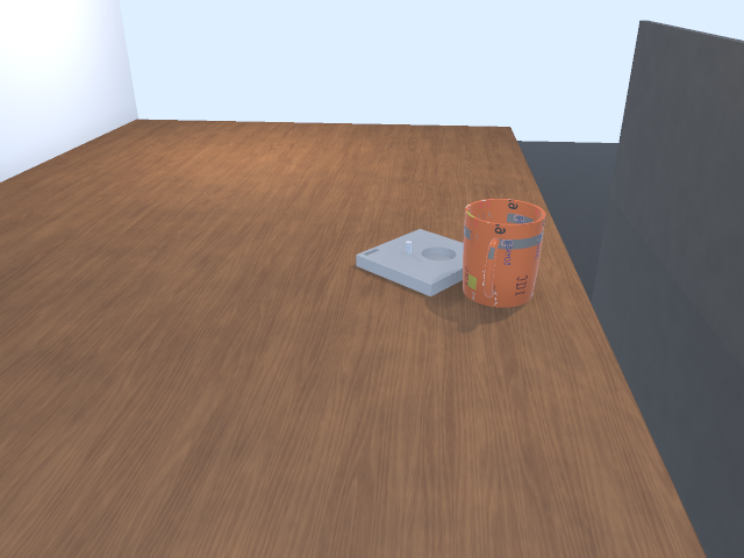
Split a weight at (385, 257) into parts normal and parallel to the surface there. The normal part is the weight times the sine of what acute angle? 90 deg
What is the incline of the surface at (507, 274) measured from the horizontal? 88 deg
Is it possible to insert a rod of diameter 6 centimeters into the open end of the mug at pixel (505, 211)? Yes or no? yes
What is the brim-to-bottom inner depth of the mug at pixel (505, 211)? 11 centimeters
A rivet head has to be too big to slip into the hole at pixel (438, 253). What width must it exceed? 5 centimeters
